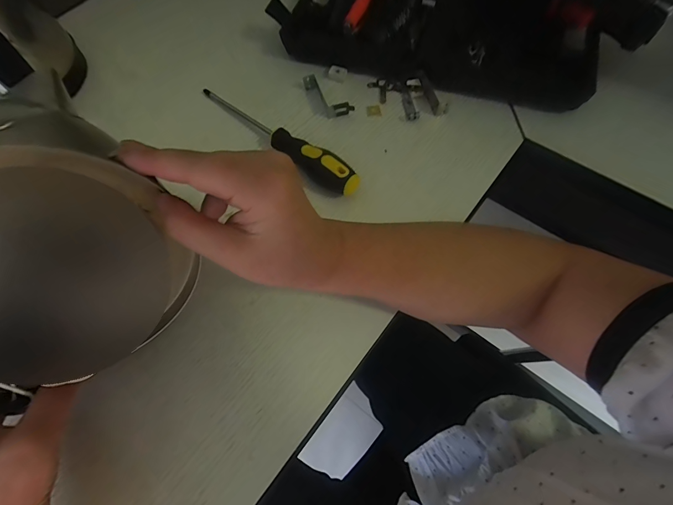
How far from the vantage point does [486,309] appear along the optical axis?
0.252 metres

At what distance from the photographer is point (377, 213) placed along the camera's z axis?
1.081ft

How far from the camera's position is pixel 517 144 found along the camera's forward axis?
34.6cm

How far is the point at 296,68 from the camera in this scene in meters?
0.406

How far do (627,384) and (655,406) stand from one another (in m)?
0.033

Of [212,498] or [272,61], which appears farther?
[272,61]

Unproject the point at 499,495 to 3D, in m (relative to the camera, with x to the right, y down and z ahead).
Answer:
(0.118, 0.175, 0.245)

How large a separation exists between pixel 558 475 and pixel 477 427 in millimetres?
201

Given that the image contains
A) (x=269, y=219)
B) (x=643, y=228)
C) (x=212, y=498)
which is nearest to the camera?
(x=269, y=219)

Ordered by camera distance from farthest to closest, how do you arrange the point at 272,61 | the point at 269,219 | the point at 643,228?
the point at 272,61 > the point at 643,228 > the point at 269,219

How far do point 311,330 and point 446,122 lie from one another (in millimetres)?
259

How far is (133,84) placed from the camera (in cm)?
42.2

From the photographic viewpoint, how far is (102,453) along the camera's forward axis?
252 millimetres

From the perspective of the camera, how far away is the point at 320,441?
755mm

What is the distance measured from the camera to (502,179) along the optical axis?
441 millimetres

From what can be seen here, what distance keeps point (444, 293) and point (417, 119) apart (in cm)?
20.7

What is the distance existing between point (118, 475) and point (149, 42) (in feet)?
1.628

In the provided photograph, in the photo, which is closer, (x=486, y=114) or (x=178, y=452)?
(x=178, y=452)

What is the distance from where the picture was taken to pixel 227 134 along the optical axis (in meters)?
0.377

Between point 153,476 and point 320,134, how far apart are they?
0.334 m

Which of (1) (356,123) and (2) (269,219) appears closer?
(2) (269,219)

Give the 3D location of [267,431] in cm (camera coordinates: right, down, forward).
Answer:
(-5.1, 13.3, 25.3)

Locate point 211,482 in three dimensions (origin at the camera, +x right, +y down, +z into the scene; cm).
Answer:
(-8.8, 16.2, 23.9)
